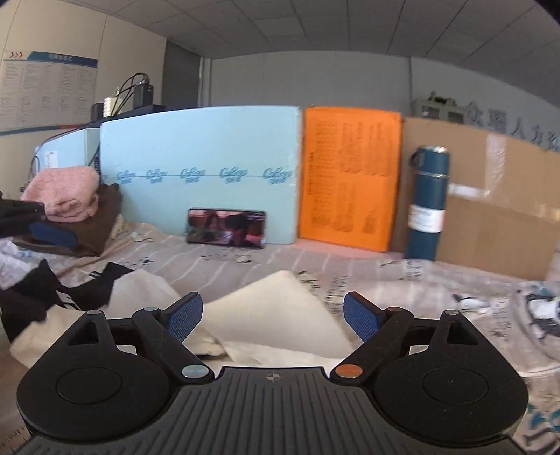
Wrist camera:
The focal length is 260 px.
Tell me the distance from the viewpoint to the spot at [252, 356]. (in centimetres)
roughly 17.8 centimetres

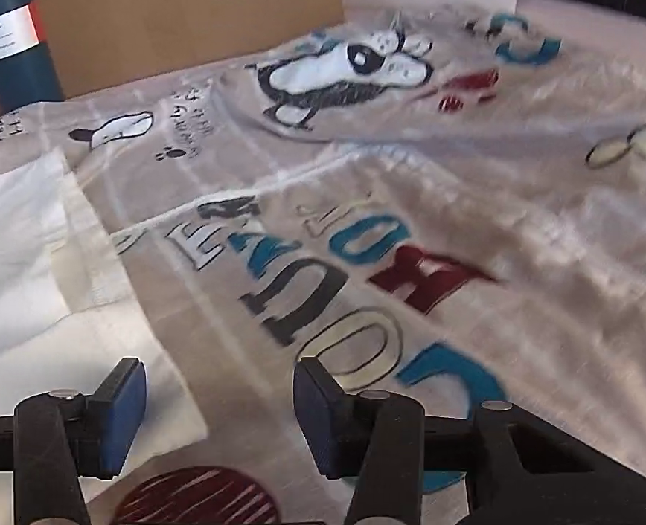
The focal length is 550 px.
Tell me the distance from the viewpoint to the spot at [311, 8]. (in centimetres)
roughly 56.3 centimetres

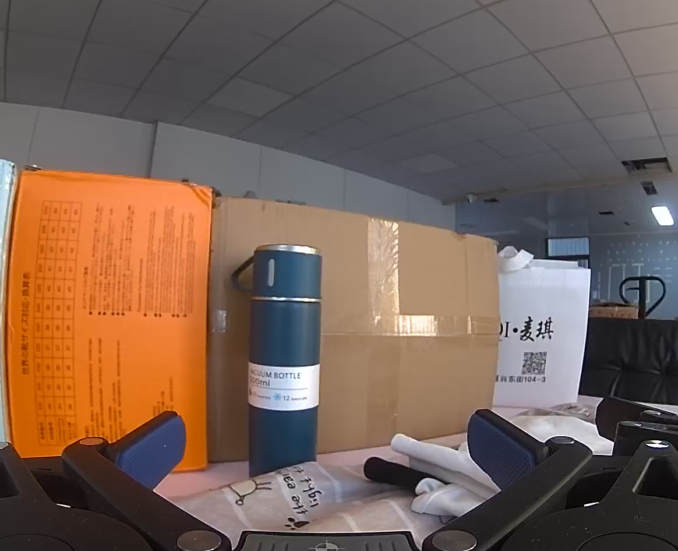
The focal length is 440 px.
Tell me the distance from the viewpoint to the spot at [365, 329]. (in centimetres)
roughly 50.0 centimetres

